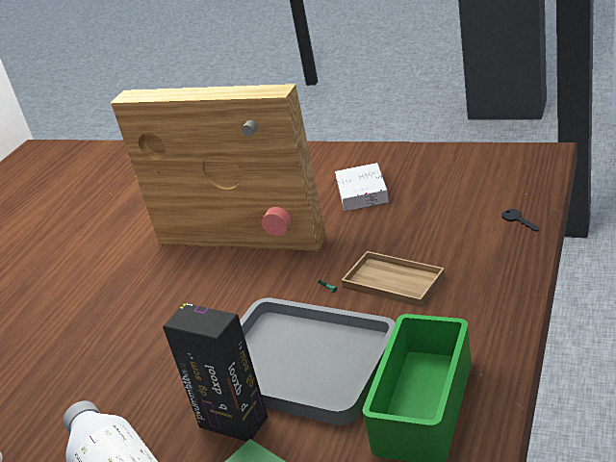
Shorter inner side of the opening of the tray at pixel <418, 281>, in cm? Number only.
5
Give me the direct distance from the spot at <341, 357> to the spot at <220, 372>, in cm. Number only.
14
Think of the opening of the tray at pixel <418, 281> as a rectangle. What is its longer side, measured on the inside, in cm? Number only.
9
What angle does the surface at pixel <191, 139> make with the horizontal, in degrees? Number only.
90
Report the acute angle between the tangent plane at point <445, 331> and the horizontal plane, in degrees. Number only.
90
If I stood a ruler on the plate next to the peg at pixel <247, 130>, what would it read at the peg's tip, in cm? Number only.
1
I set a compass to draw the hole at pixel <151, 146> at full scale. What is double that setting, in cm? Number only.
3
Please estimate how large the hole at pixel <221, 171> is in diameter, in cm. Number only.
4
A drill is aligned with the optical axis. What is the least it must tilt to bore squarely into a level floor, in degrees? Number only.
57
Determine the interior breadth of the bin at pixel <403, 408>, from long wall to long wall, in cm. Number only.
5
